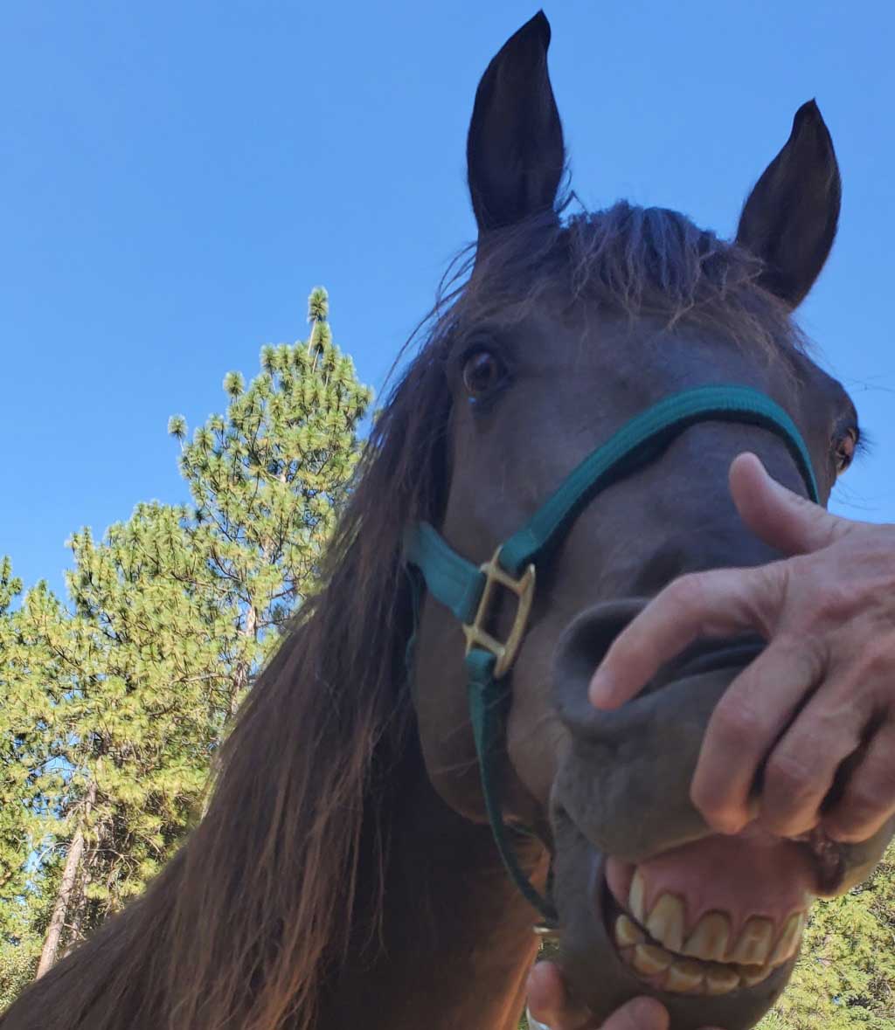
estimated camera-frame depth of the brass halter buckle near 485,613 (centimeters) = 69.0
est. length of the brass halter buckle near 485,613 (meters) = 0.070
